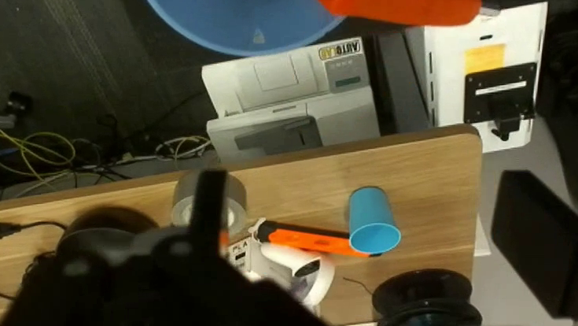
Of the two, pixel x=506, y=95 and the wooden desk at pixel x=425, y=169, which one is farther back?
pixel x=506, y=95
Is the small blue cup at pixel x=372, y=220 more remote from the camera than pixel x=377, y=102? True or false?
false
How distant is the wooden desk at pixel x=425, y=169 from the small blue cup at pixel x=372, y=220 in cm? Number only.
10.5
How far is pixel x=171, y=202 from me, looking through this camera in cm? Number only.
86.0
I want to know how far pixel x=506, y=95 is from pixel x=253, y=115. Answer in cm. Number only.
57.2
